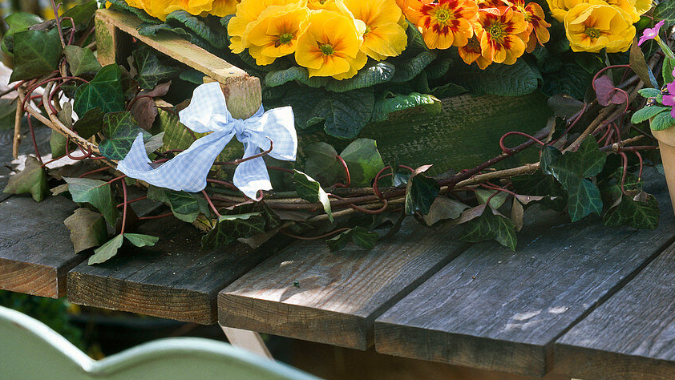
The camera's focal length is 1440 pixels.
Give me a length estimate for the blue gingham ribbon bow at column 213, row 143. Answer in centimetres. Just the number. 11.6
